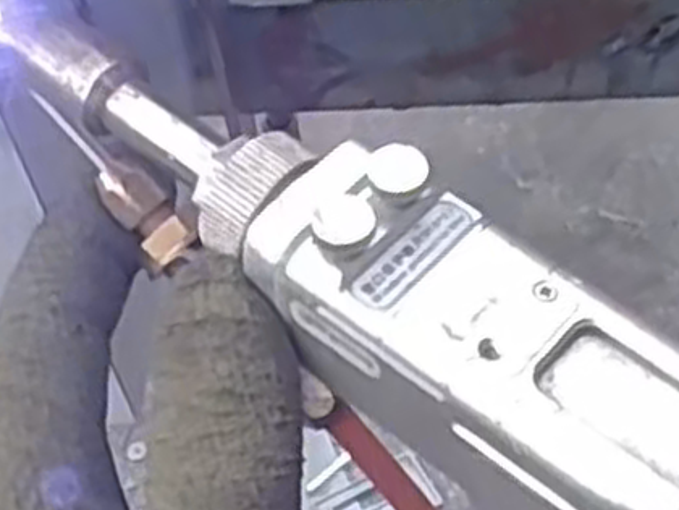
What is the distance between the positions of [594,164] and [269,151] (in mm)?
991

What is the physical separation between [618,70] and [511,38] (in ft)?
0.193

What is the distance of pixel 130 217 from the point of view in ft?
0.870

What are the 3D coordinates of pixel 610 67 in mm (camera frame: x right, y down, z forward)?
(136, -94, 587)

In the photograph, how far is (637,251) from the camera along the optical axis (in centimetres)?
108.0

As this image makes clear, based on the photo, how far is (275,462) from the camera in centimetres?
20.7

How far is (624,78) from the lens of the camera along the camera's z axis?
0.593 m

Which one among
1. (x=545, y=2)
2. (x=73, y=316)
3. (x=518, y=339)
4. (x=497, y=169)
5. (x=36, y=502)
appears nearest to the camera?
(x=518, y=339)

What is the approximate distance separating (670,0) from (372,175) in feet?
1.309

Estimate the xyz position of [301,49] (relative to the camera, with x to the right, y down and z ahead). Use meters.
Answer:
(-0.018, -0.100, 0.581)

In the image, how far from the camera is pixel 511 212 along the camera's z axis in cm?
113.1

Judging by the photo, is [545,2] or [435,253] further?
[545,2]

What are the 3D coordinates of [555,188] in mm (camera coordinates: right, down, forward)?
(213, -65, 1151)

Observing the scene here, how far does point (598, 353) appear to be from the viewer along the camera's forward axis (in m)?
0.189

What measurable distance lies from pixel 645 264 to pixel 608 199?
88 millimetres

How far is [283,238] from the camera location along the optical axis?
0.658 ft

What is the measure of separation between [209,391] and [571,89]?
0.430 meters

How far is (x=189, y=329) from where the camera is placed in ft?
0.685

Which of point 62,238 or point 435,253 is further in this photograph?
point 62,238

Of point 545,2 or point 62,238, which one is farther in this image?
point 545,2

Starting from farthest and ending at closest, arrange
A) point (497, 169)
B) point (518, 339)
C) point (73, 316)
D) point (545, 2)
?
point (497, 169) > point (545, 2) > point (73, 316) > point (518, 339)

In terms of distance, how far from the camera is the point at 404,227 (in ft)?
0.666

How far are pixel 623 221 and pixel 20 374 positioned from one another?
929 mm
